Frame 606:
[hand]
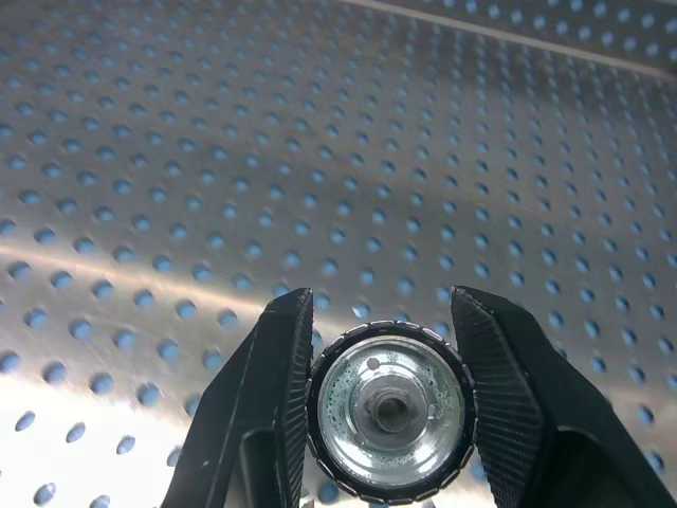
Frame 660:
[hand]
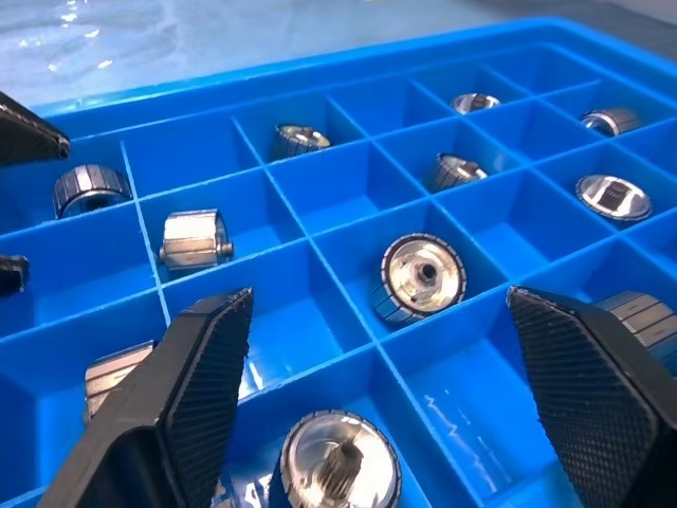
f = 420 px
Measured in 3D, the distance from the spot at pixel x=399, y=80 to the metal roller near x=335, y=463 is 18.8 centimeters.
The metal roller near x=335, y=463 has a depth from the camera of 10.8 centimeters.
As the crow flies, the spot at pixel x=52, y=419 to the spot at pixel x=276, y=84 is 16.0 centimeters.
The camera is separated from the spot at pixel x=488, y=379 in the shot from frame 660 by 15.2 centimeters.
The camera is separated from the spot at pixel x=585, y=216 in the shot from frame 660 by 16.9 centimeters.
